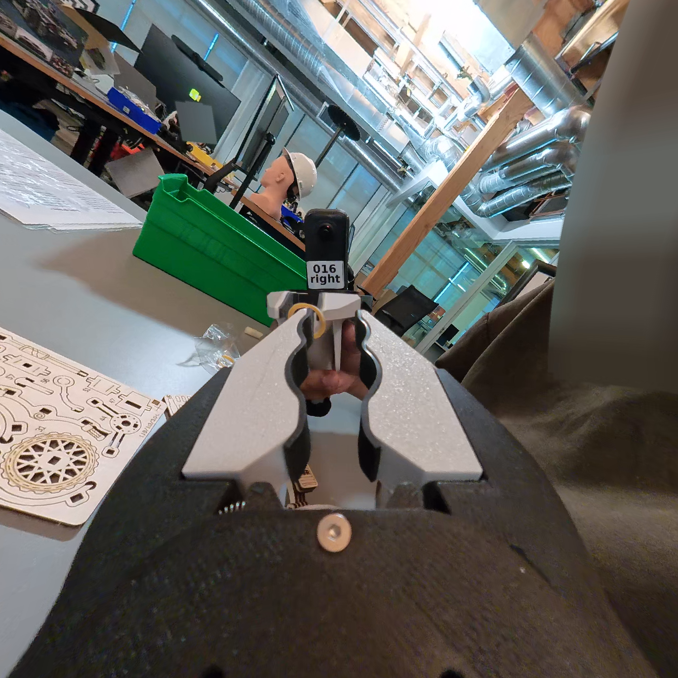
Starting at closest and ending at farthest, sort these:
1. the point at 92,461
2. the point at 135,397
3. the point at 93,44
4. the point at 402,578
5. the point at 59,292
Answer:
1. the point at 402,578
2. the point at 92,461
3. the point at 135,397
4. the point at 59,292
5. the point at 93,44

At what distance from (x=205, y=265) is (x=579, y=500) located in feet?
1.444

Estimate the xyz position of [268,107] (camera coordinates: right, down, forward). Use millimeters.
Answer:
(-250, -821, 1011)

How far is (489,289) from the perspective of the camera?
4.433 m

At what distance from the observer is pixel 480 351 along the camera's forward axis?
0.377 meters

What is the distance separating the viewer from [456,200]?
4021 millimetres

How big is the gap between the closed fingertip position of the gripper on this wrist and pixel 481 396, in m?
0.239

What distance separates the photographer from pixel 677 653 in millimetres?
112

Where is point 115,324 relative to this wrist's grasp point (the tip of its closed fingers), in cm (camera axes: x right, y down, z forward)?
(-19.0, 0.2, 8.9)

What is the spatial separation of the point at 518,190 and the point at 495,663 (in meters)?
4.064

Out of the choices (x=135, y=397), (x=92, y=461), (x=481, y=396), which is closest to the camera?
(x=92, y=461)

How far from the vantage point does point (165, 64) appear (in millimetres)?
4596

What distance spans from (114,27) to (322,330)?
8.680 ft

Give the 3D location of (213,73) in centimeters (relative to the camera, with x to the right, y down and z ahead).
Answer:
(-209.0, -441.1, 472.1)

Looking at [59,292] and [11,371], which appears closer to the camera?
[11,371]

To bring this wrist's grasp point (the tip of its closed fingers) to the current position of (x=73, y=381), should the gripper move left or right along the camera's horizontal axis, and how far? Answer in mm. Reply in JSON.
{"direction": "left", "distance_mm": 163}

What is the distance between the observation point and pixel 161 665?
3.7cm

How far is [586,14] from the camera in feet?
7.152

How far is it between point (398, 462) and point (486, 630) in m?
0.031

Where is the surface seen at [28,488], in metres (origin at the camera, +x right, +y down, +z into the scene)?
(-0.134, 0.064, 0.123)

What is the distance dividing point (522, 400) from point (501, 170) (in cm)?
332.7

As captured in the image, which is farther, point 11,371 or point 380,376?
point 11,371

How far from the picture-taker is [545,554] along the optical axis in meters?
0.051

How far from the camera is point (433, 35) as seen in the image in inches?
122.32

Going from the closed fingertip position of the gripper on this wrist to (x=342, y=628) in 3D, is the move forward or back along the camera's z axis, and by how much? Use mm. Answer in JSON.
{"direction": "back", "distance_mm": 112}

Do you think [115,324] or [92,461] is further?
[115,324]

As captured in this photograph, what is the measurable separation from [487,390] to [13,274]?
0.431m
